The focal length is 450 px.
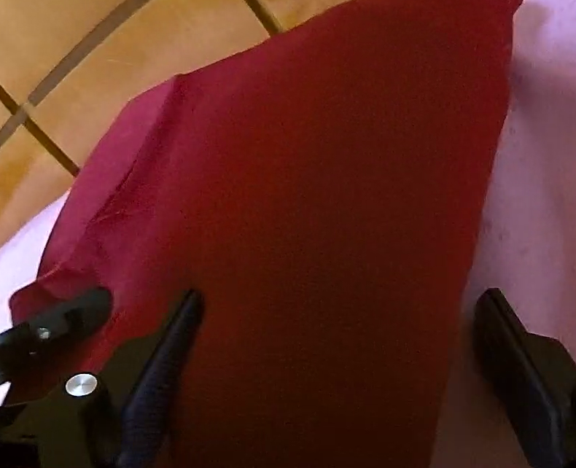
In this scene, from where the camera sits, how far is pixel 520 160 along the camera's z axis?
159 millimetres

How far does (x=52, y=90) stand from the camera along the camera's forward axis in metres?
0.53

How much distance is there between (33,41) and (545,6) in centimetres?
57.1

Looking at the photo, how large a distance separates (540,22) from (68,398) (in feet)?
0.89

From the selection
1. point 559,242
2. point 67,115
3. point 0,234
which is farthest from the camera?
point 0,234

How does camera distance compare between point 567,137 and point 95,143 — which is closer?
point 567,137

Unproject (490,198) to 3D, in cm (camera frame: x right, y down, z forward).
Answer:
(7.7, -1.2, 15.9)

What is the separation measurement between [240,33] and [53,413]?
1.538ft

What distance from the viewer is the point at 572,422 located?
66 mm

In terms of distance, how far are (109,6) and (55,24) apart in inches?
3.31

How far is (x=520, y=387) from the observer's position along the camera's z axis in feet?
0.27

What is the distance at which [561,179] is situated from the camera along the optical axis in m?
0.14

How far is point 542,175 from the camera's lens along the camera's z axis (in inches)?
5.88

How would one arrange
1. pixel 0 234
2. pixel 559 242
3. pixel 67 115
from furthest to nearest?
pixel 0 234 > pixel 67 115 > pixel 559 242

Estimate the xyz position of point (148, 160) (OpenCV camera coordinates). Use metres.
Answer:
(-0.069, -0.034, 0.210)

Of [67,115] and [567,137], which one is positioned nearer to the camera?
[567,137]

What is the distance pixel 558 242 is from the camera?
13.1 cm

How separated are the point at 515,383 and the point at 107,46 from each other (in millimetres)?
544

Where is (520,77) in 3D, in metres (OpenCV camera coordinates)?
(0.112, -0.074, 0.185)

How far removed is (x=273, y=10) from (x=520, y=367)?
45.0 cm

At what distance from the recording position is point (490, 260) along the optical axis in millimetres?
145

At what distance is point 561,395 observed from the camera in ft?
0.23
